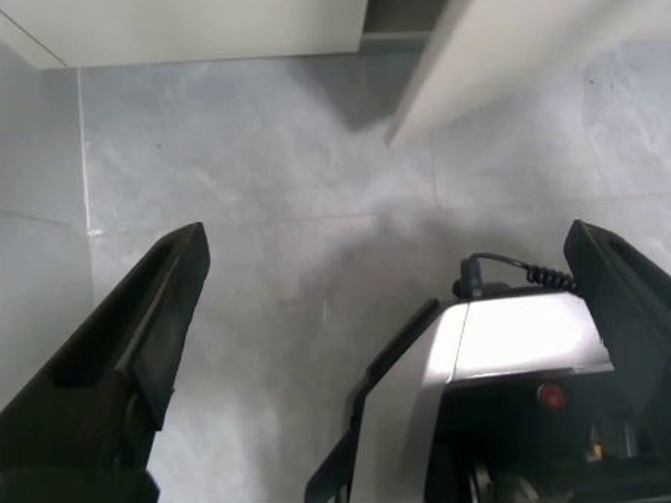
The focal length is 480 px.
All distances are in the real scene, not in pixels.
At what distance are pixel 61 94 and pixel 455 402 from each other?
0.69 metres

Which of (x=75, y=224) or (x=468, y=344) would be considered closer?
(x=468, y=344)

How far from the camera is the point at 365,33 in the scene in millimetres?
659

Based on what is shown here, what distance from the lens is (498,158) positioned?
80.6cm

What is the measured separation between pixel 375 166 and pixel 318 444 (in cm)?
47.1

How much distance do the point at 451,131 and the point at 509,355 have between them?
0.41 m

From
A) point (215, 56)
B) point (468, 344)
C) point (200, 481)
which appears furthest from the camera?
point (200, 481)

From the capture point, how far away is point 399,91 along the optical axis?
31.73 inches

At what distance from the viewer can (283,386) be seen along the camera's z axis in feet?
2.58

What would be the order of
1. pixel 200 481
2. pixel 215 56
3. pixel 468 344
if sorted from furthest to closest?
1. pixel 200 481
2. pixel 215 56
3. pixel 468 344

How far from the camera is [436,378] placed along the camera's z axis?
1.775ft

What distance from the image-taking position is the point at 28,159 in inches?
24.74

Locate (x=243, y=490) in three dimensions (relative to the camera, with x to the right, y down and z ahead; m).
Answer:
(-0.152, 0.396, 0.784)

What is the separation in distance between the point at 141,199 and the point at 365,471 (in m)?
0.54

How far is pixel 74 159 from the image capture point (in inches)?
29.17

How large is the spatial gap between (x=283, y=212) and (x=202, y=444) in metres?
0.40

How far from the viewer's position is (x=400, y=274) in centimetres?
79.4

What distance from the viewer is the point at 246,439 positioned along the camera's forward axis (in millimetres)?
785

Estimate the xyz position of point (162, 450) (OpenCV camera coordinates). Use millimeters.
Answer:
(-282, 326, 779)

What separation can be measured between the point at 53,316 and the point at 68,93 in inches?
12.95

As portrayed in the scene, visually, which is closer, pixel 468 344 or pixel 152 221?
pixel 468 344

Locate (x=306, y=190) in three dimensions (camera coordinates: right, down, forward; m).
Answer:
(-0.047, -0.099, 0.795)
